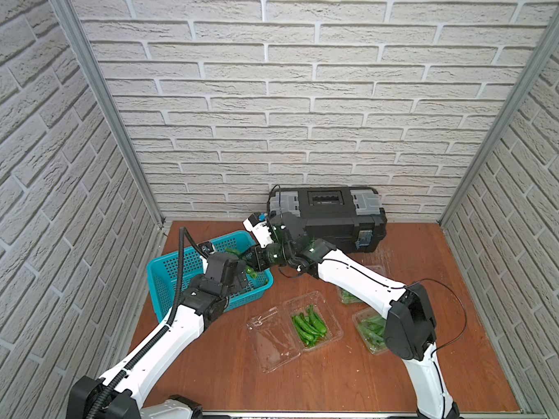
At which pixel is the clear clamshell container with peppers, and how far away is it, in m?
(284, 331), 0.960 m
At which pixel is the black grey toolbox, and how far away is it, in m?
(354, 217), 1.009 m
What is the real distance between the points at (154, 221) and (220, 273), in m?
0.763
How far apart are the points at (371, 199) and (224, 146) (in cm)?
54.5
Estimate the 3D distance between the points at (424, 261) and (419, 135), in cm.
44.8
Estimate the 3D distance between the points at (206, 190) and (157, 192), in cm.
19.1
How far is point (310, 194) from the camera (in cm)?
107.2
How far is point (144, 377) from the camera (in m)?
0.441
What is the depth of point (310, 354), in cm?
89.0
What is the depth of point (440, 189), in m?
1.157
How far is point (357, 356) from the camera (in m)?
0.890
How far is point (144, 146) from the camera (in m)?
1.018
